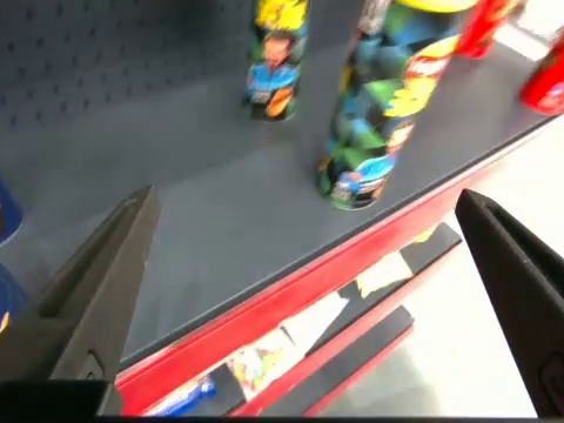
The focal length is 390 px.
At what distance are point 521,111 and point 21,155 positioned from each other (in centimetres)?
62.9

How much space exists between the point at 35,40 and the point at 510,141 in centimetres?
54.6

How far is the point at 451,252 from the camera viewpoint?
92.4 cm

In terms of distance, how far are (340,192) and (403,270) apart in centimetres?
52.1

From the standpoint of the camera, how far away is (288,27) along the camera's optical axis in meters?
0.378

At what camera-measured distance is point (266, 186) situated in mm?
390

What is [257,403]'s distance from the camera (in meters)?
0.647

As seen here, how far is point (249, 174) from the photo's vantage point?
39.9cm

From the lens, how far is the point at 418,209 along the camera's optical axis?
1.343ft

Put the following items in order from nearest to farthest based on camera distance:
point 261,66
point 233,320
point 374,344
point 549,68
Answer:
point 233,320 → point 261,66 → point 549,68 → point 374,344

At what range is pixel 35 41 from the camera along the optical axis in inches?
14.29

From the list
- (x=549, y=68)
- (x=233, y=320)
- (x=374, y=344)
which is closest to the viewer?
(x=233, y=320)

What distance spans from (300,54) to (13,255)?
330 mm

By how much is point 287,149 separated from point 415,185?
14.4 centimetres

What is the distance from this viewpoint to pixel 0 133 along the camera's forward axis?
392 mm

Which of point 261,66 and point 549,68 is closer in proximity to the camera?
point 261,66

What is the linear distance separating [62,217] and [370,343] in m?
1.034

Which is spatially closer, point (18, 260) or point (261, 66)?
point (18, 260)

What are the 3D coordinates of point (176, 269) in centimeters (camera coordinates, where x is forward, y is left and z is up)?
(31.4, 8.7, -4.7)

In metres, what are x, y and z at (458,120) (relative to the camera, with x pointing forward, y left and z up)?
(0.514, -0.232, 0.121)

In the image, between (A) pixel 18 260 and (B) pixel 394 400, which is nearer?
(A) pixel 18 260

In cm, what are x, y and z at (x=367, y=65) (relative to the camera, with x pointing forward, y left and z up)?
(29.5, -6.4, 11.1)

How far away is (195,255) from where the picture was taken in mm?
325
